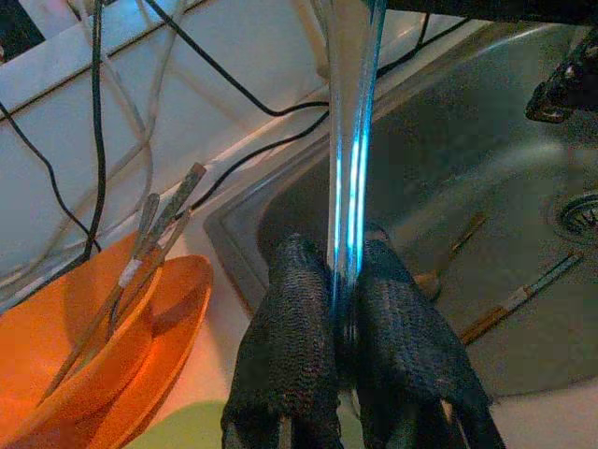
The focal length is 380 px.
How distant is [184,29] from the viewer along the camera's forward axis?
16.74 inches

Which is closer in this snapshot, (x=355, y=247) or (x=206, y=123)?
(x=355, y=247)

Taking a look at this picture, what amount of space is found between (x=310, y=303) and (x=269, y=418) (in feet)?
0.07

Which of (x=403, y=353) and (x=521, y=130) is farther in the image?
(x=521, y=130)

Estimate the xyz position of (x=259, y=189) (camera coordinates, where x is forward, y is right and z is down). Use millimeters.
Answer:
(463, -51, -49)

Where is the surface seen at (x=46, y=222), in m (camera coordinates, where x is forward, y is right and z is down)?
(0.439, -0.301, -0.009)

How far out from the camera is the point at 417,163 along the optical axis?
1.744ft

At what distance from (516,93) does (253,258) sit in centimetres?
43.4

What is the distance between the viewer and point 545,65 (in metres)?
0.48

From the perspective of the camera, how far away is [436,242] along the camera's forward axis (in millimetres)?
524

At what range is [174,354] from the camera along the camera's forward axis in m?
0.29

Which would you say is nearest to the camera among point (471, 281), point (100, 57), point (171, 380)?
point (171, 380)

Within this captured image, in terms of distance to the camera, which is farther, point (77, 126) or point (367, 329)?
point (77, 126)

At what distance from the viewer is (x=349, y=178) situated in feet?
0.26

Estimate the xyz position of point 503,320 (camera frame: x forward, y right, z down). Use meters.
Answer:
(0.411, 0.223, 0.100)

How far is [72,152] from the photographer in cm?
41.9

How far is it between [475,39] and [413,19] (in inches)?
4.04

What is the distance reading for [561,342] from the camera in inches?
14.64

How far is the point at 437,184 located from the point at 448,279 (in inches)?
6.05

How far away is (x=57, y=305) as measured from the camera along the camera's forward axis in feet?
1.17

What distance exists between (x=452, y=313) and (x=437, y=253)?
97 mm

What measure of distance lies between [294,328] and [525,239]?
1.650 ft

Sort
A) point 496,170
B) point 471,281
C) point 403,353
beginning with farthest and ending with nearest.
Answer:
point 496,170 → point 471,281 → point 403,353
